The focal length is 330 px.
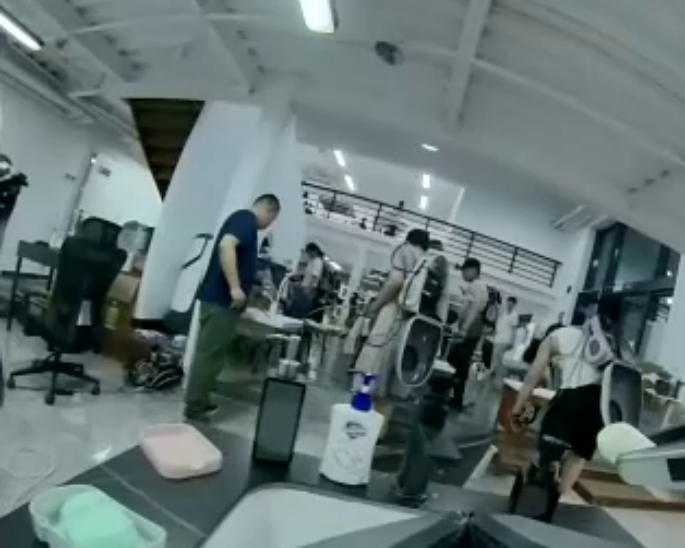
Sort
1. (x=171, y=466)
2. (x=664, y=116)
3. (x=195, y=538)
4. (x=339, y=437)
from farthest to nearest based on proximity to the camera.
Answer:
(x=664, y=116) → (x=339, y=437) → (x=171, y=466) → (x=195, y=538)

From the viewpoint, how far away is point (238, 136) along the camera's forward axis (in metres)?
3.522

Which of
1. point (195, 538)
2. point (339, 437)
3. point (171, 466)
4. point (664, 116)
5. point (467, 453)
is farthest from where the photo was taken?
point (664, 116)

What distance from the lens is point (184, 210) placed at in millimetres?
3395

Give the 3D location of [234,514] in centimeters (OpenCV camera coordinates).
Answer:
(-14.7, 26.7, 33.9)

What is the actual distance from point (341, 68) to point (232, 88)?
1.143m

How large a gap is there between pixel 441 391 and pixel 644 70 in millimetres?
2330

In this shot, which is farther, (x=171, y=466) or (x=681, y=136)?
(x=681, y=136)

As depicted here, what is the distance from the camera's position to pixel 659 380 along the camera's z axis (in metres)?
2.397

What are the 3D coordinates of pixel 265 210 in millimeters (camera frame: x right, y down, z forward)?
(-527, -429, 2387)

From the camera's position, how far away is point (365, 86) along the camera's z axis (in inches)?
113.96

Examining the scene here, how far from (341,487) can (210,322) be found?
6.309ft

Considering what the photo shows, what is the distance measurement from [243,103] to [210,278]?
1979mm

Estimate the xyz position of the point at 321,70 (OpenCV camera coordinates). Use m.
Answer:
(-0.268, -1.771, 2.911)

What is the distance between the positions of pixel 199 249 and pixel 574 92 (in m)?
3.488

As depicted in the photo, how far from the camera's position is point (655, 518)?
1314mm

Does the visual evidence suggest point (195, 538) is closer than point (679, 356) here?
Yes

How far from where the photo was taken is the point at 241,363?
9.773 feet

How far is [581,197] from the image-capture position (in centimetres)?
252.9

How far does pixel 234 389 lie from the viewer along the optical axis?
2.858m

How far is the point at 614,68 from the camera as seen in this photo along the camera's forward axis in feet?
4.912

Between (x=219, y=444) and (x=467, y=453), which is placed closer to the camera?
(x=219, y=444)

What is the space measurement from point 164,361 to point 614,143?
399.6cm
